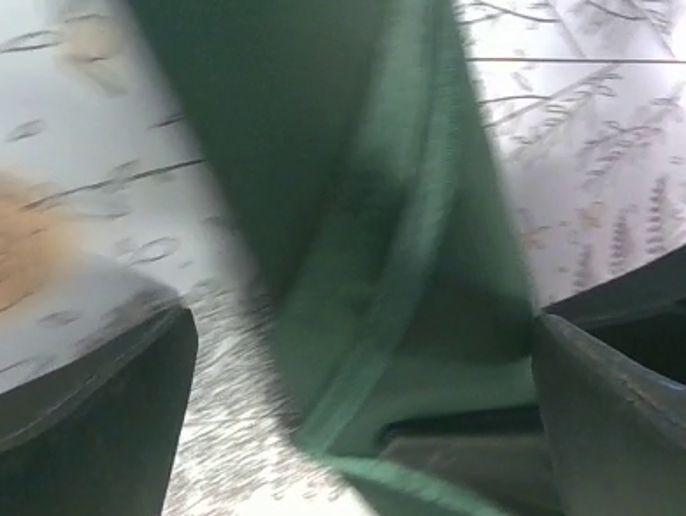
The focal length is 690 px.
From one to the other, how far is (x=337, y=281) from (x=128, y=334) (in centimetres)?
5.1

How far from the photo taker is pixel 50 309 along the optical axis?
135 mm

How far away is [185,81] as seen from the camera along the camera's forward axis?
12.7cm

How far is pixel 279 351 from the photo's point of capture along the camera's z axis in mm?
173

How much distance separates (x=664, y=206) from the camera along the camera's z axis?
24.4cm

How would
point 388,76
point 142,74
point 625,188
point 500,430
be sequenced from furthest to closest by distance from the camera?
point 625,188
point 500,430
point 388,76
point 142,74

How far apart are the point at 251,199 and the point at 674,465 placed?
3.77 inches

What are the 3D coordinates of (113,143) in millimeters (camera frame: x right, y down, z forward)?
(-42, -21, 126)

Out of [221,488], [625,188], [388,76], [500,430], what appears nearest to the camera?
[388,76]

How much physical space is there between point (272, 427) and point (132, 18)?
0.370 ft

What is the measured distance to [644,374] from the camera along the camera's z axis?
105mm

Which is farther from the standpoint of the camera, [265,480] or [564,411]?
[265,480]

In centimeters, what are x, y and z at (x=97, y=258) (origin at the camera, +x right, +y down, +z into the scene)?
(-4.8, 0.0, 13.5)

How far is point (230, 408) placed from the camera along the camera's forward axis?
0.575 feet

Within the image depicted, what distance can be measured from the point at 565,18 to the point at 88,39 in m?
0.117

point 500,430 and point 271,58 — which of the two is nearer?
point 271,58

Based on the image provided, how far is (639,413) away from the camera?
3.60 inches

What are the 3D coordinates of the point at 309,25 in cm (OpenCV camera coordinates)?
(-0.6, -4.5, 13.2)

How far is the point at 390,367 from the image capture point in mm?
171

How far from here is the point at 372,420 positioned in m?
0.178

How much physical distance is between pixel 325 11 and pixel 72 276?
0.232 ft

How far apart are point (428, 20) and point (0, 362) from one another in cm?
11.0

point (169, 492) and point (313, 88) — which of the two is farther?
point (169, 492)
